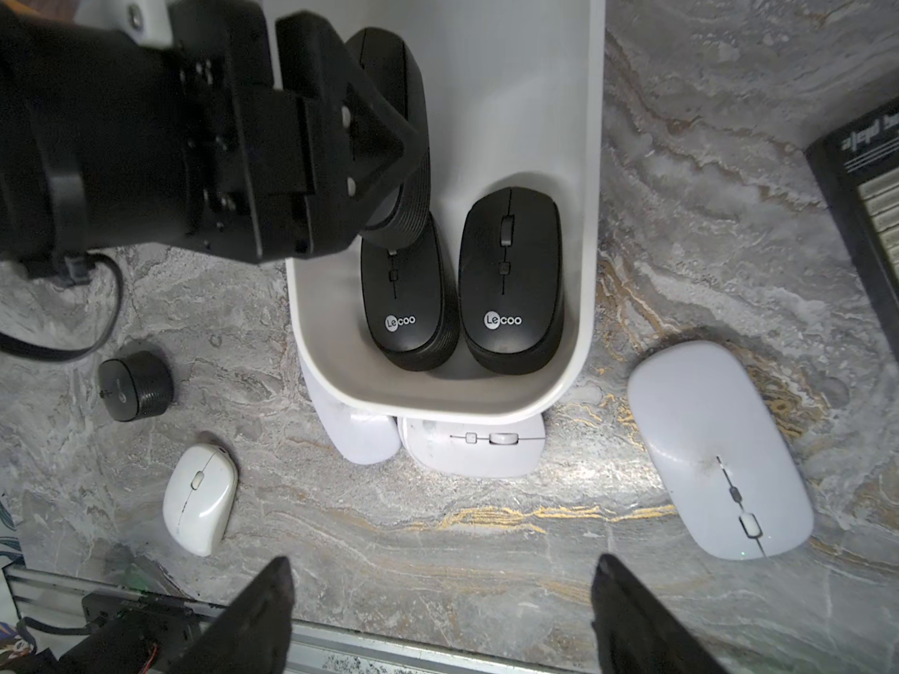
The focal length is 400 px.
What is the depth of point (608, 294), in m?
0.232
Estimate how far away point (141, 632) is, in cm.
43.7
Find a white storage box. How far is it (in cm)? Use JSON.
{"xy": [509, 58], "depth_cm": 22.8}
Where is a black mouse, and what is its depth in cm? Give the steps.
Location: (509, 243)
Edges: (458, 282), (561, 279)
Span in the image = sqrt((561 - 458)^2 + (282 - 279)^2) = 103 px
True span: about 5.5 cm
Distance from the camera = focal length * true span / span in the image = 400 * 5.5 / 103 = 21.4 cm
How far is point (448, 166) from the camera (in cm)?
25.1
